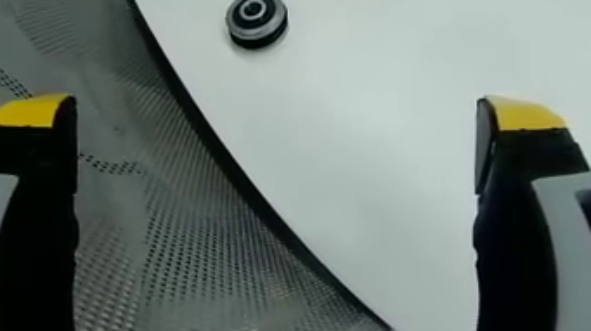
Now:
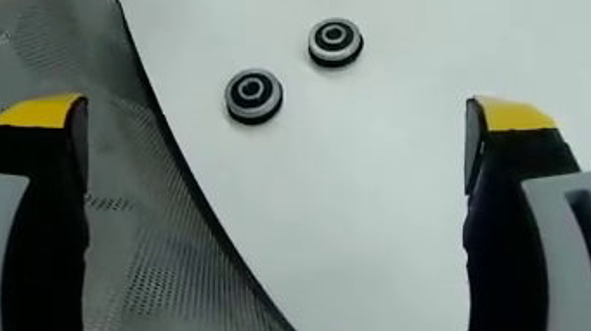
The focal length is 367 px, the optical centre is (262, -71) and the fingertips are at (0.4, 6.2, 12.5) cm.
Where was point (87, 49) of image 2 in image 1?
[84, 18]
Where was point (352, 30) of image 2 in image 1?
out of view
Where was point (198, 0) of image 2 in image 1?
out of view
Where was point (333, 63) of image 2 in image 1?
out of view
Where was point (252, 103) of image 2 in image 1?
[254, 23]
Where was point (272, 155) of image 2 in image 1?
[280, 80]
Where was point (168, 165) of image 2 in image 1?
[178, 124]
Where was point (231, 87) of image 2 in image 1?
[232, 11]
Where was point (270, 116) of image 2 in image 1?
[275, 37]
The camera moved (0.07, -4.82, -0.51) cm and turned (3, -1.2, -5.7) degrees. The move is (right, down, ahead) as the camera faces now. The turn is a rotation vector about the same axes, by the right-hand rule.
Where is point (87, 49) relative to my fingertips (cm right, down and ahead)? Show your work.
Match in image 1: (84, 18)
Lens distortion: too large to triangulate
Estimated depth ≈ 31.3 cm
Right of the camera ≈ -16.9 cm
Down from the camera ≈ 11.6 cm
Offset = (right, down, depth) - fingertips = (-16.9, 11.6, 31.3) - (0.4, 6.2, 12.5) = (-17.3, 5.4, 18.8) cm
Between the fingers? no
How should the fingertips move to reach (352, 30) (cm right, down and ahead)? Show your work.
Match in image 1: out of view, so can't triangulate
Estimated depth ≈ 28.0 cm
Right of the camera ≈ 7.2 cm
Down from the camera ≈ 8.0 cm
Offset = (right, down, depth) - fingertips = (7.2, 8.0, 28.0) - (0.4, 6.2, 12.5) = (6.8, 1.8, 15.5) cm
Between the fingers? no
